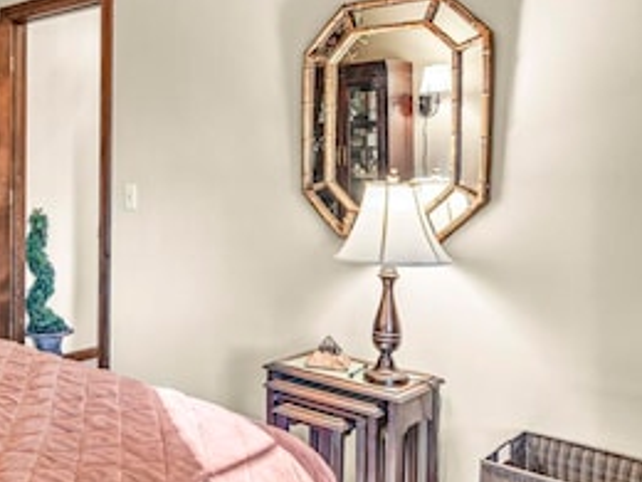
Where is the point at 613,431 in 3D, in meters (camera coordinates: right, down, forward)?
(0.80, 0.53, 2.45)

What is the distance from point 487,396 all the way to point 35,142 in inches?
127

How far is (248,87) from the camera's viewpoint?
314 centimetres

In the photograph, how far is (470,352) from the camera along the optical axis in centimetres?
269

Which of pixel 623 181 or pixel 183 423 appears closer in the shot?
pixel 183 423

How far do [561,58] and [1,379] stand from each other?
1.90 meters

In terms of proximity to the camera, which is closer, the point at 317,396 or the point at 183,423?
the point at 183,423

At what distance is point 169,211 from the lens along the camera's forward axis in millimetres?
3441

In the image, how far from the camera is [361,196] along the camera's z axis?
9.41ft

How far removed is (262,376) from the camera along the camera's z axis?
317cm

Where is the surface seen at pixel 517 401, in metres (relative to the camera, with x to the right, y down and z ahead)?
(0.58, 0.49, 2.61)

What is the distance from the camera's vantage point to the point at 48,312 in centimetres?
470

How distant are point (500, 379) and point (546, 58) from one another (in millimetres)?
1018

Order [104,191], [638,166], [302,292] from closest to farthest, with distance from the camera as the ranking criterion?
[638,166], [302,292], [104,191]

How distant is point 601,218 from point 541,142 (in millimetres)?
283

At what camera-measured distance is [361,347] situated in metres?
2.91

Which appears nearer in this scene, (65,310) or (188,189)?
(188,189)

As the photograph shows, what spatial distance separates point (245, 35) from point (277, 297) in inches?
43.2

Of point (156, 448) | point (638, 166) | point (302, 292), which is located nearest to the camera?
point (156, 448)

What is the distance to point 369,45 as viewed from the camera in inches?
111

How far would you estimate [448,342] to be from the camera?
8.96 ft

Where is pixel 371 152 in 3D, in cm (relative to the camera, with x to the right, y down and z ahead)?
(17, -33, 283)

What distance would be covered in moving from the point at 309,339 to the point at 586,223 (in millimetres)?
1091
